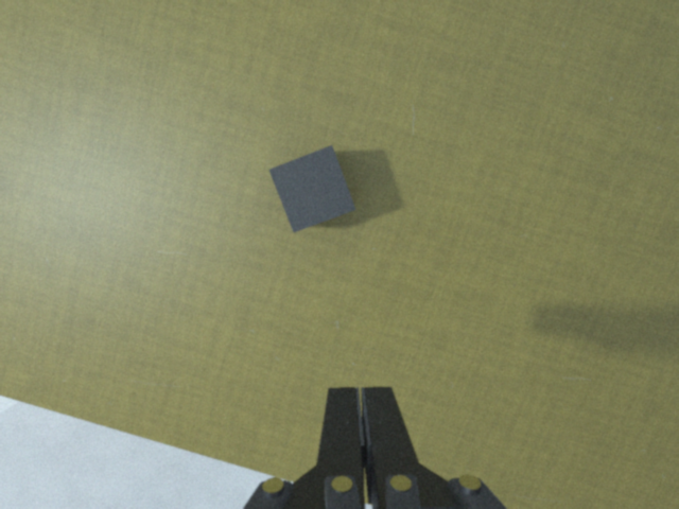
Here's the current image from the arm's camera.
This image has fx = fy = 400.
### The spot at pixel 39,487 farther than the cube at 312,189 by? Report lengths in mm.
About 328 millimetres.

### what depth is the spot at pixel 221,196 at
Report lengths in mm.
About 262 millimetres.

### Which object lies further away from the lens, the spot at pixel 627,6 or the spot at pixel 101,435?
The spot at pixel 101,435.

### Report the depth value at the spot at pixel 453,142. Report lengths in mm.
About 253 millimetres.

